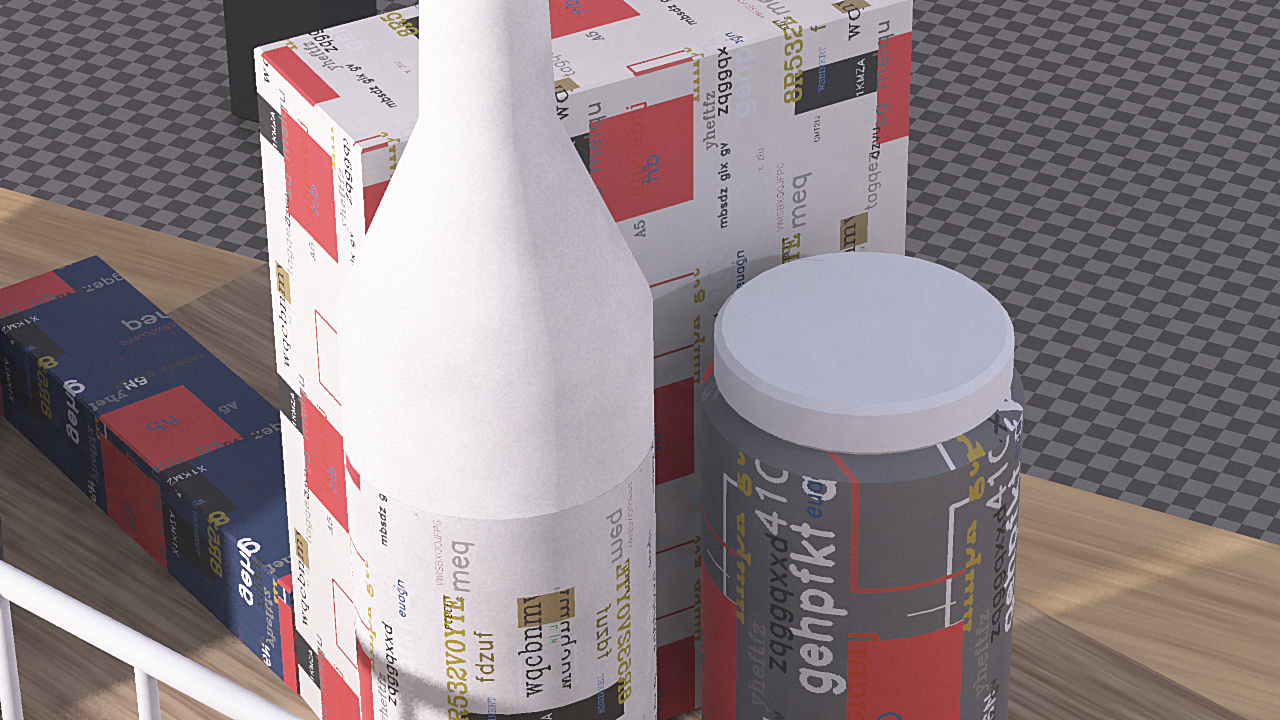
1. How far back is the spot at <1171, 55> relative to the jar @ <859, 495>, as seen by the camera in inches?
76.8 inches
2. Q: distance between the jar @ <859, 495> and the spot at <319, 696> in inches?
7.9 inches
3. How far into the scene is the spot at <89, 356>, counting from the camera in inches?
46.7 inches
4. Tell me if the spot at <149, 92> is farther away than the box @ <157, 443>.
yes
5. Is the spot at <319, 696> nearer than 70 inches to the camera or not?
yes
